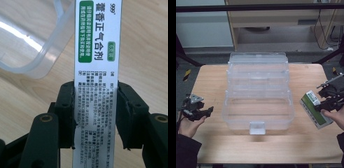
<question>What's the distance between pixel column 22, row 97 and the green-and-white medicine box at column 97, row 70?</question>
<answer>22.8 cm</answer>
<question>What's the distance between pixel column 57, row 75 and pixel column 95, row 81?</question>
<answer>20.6 cm</answer>
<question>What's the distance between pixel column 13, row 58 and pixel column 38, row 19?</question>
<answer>9.4 cm</answer>
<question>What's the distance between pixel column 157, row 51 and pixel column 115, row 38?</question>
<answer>25.5 cm</answer>
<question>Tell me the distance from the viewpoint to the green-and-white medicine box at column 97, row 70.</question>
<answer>9.5 cm</answer>
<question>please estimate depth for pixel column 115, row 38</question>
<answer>9.3 cm</answer>
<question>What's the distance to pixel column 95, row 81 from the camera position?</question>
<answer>9.6 cm</answer>
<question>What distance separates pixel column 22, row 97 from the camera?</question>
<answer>28.3 cm</answer>
